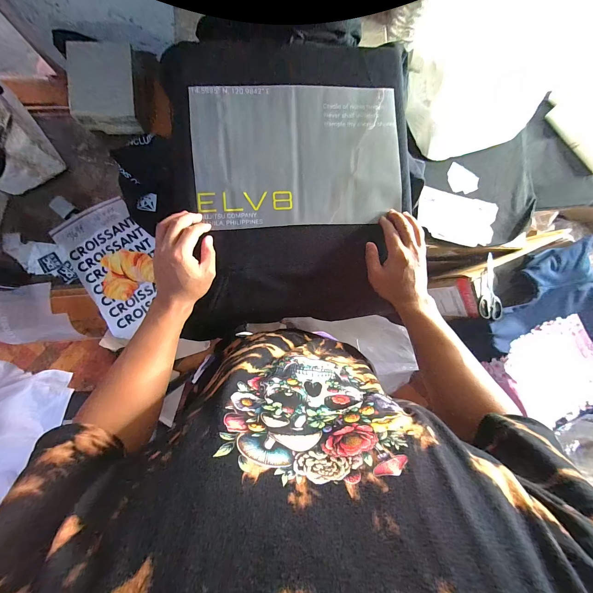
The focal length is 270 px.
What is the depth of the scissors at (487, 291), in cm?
72.7
